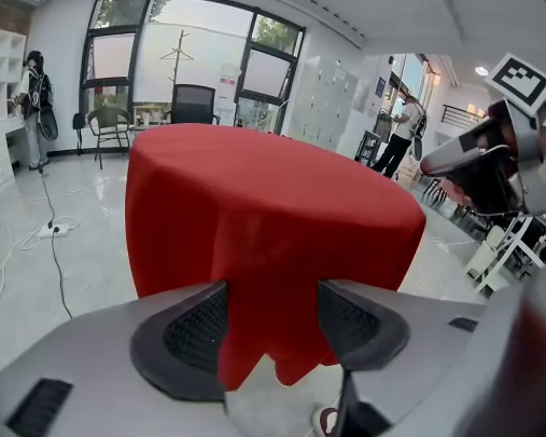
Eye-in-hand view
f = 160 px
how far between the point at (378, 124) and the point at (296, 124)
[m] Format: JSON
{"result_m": 2.483}

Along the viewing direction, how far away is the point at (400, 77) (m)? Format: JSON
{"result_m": 2.812}

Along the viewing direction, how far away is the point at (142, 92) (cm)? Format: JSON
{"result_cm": 157.7}

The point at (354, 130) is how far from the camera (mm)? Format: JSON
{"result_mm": 2513}

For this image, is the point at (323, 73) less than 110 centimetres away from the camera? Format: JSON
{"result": false}

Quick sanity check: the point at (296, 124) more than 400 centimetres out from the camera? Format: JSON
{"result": false}

